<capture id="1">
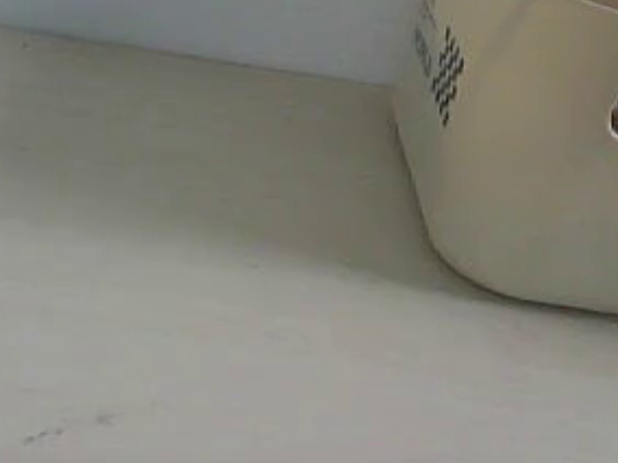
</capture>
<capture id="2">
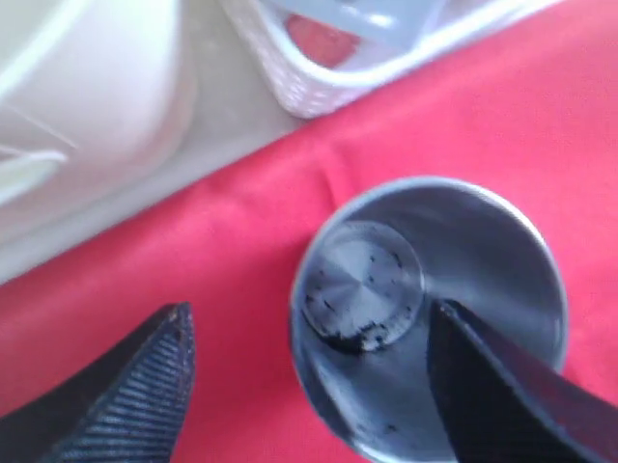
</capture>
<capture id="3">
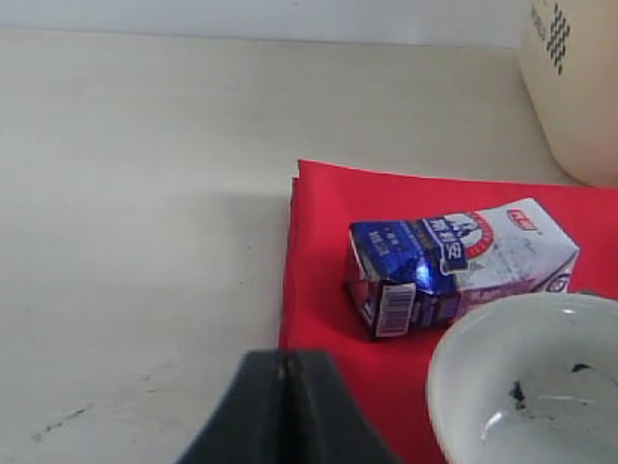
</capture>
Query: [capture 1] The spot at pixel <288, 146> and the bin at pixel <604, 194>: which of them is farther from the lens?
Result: My answer is the spot at pixel <288, 146>.
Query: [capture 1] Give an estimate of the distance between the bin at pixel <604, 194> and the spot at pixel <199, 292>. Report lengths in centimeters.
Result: Close to 17.5 cm.
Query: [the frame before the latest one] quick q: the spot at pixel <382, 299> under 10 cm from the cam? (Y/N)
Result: N
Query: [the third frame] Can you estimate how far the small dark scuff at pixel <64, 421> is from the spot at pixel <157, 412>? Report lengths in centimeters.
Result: Looks like 4.0 cm.
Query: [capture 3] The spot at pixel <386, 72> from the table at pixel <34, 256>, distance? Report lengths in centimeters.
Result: My estimate is 33.3 cm.
